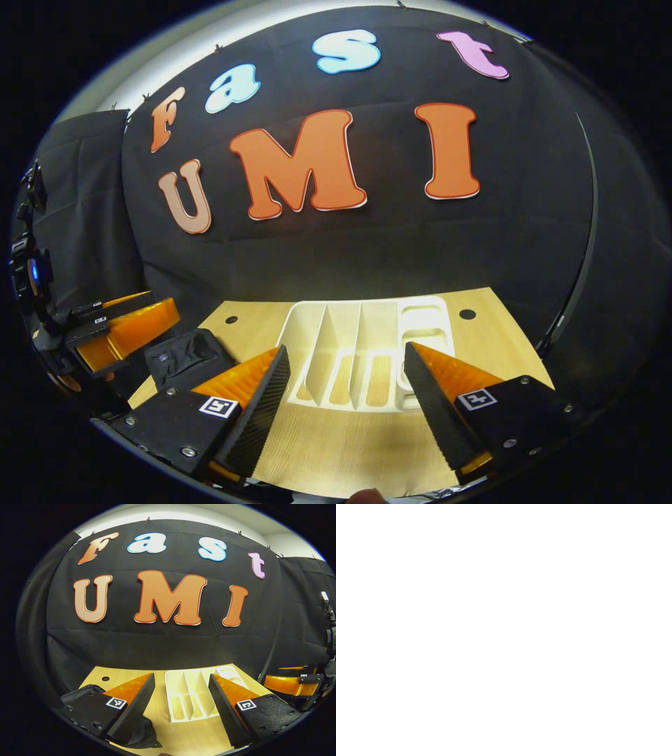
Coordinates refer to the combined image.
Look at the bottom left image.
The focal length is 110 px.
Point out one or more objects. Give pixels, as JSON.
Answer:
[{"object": "wooden table", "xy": [185, 738]}, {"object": "schoolbag", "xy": [137, 731]}, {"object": "white bookshelf", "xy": [200, 693]}]

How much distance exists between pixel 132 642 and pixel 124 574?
50.1cm

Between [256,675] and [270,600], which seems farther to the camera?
[256,675]

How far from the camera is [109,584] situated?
0.578 m

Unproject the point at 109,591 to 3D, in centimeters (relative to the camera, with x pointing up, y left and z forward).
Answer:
(26.9, 37.0, 58.9)

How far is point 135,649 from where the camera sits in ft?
2.445

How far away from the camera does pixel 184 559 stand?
54.5cm

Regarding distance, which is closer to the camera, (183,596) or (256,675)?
(183,596)

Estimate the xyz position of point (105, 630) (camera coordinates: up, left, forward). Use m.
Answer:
(-0.005, 0.428, 0.684)

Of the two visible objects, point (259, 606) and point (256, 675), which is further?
point (256, 675)

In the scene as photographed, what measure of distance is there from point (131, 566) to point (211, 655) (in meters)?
0.863

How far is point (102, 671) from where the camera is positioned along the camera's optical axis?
75.1 cm

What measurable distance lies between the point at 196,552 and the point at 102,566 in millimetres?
610

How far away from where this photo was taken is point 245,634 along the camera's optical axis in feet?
2.240

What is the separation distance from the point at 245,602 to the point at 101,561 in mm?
1031

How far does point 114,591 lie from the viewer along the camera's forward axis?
59.1cm

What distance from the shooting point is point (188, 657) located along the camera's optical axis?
2.529 ft

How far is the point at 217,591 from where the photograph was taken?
595mm
